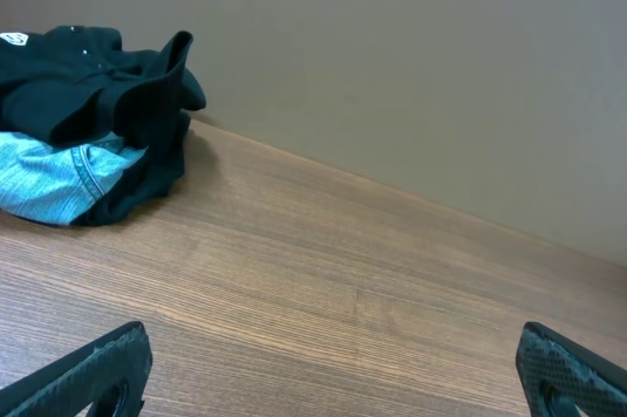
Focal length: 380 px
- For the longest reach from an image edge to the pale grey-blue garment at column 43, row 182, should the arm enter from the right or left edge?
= right
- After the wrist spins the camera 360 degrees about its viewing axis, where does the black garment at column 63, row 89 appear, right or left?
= left
